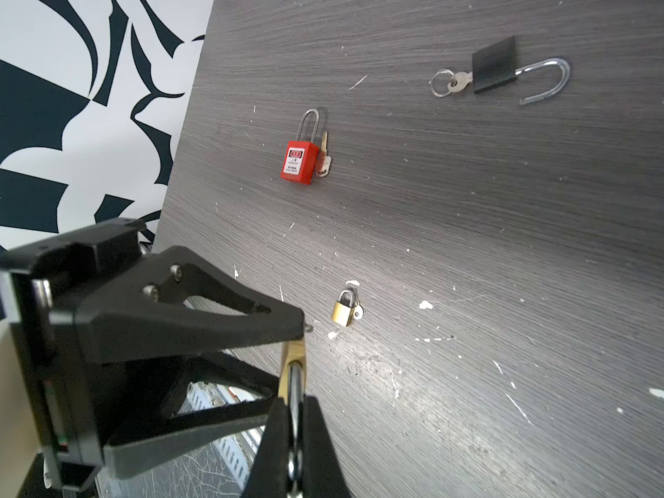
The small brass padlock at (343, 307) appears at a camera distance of 300 mm.
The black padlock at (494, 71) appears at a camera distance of 245 mm.
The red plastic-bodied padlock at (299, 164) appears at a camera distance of 342 mm.
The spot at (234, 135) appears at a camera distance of 460 mm.
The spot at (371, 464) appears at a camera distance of 275 mm.
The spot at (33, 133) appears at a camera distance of 443 mm.
